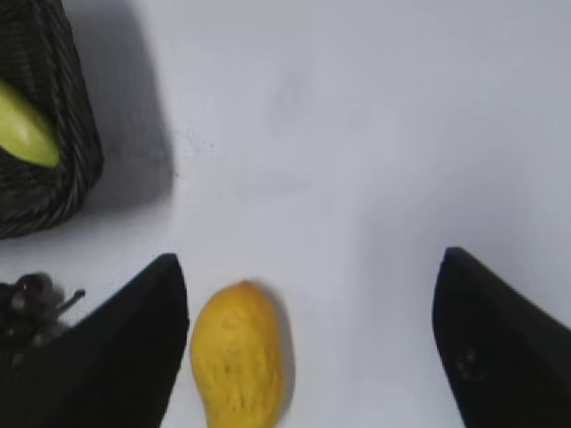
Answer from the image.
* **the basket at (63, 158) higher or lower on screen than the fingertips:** Higher
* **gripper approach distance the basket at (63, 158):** 165 mm
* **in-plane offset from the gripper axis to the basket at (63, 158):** Left 136 mm, down 26 mm
